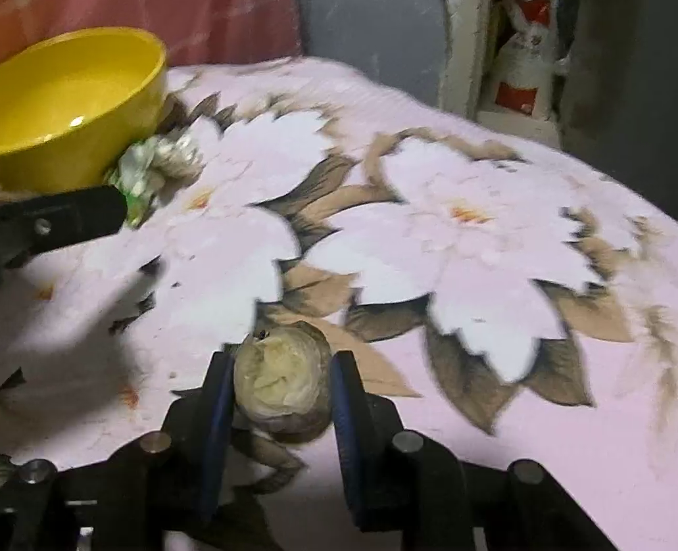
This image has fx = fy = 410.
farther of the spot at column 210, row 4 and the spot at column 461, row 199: The spot at column 210, row 4.
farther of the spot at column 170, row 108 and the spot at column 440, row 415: The spot at column 170, row 108.
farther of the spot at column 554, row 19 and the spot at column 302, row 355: The spot at column 554, row 19.
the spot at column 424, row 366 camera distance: 13 centimetres.
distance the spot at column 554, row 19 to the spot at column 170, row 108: 139 centimetres.
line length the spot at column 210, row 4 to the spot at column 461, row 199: 33 centimetres.
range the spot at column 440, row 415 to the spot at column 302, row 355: 5 centimetres.
